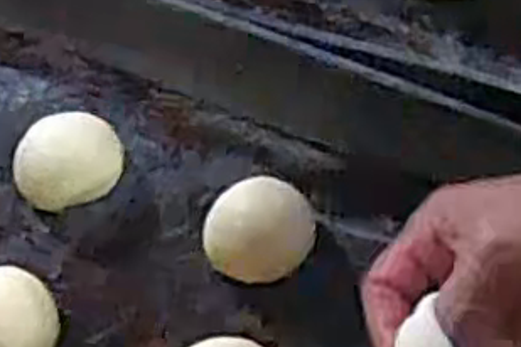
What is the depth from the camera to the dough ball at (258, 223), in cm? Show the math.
Edges: (201, 231), (316, 231)
Actual size across the view ≈ 6.1 cm
Size in pixels = 316 - 201 = 115 px
Focal length ≈ 1060 px
Distance from the camera = focal length * actual size / size in pixels = 1060 * 6.1 / 115 = 56.2 cm
